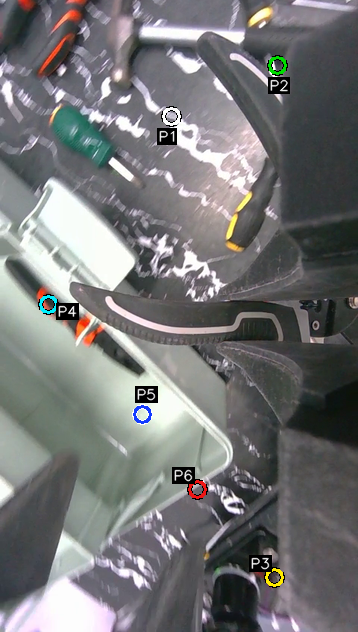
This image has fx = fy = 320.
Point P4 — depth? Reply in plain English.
Looks like 36.2 centimeters.
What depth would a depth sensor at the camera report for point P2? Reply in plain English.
Estimated at 26.0 centimeters.
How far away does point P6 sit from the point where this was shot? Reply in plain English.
Depth: 43.2 centimeters.
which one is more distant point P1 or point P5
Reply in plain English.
Point P5 is the farther one.
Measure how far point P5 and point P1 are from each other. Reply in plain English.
It's about 33.1 centimeters.
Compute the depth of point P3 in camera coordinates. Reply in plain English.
Roughly 44.7 centimeters.
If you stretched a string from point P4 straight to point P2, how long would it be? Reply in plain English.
It comes to 31.4 centimeters.
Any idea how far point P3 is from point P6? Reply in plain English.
approx 17.3 centimeters
